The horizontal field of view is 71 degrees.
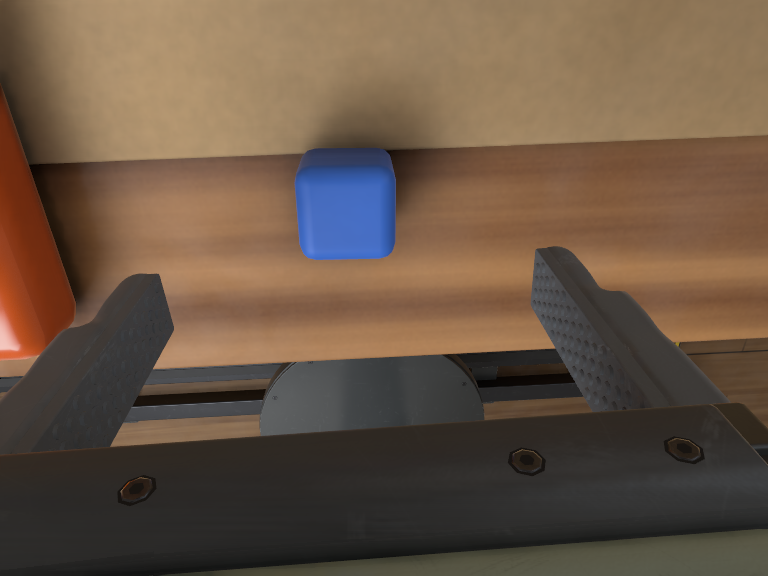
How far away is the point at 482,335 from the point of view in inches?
9.95

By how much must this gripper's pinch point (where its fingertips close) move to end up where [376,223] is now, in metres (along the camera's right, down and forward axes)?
(0.007, -0.023, 0.023)

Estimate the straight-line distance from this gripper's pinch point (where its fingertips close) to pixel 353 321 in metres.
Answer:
0.08

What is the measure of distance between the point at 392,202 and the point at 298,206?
0.03 meters

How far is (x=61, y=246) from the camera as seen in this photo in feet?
0.73

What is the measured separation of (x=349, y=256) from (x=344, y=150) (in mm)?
40

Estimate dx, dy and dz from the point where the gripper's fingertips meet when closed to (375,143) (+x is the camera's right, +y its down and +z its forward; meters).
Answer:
(0.007, -0.055, 0.041)

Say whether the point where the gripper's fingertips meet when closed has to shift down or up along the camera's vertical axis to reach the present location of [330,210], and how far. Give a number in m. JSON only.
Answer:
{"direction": "up", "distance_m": 0.027}

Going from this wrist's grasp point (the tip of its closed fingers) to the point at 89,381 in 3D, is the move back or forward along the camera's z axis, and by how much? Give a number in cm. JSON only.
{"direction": "back", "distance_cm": 4.8}

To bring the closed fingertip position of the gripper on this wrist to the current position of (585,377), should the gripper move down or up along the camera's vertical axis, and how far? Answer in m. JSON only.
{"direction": "down", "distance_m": 0.021}

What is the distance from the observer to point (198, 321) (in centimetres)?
24.2

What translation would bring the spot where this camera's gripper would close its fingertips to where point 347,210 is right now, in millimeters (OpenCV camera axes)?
(-3, -27, 20)

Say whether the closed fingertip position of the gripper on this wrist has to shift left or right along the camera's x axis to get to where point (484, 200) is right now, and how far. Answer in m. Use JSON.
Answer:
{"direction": "right", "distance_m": 0.052}

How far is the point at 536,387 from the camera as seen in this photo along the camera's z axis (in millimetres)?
1217

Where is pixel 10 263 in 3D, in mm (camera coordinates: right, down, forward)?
(-132, -9, 189)

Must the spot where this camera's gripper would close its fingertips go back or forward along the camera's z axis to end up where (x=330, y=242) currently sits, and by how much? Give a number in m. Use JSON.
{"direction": "forward", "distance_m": 0.025}

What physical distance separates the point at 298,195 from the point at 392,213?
0.03 meters

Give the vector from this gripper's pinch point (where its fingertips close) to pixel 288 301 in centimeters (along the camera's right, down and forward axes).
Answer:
(-3.3, 0.6, 7.6)

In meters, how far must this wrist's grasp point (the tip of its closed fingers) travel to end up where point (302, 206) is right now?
0.04

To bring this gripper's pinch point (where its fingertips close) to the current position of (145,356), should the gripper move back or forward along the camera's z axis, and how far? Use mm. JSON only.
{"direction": "back", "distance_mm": 19}
